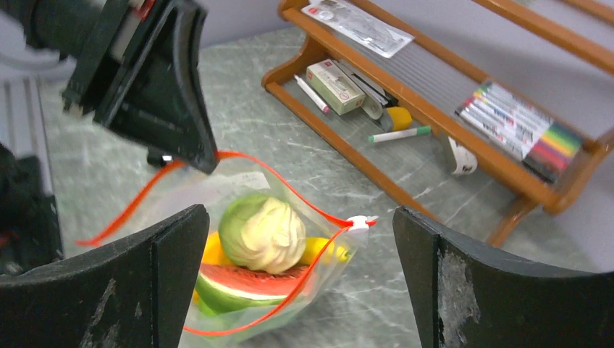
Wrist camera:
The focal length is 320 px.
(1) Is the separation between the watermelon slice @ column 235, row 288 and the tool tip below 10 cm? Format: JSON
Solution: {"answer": false}
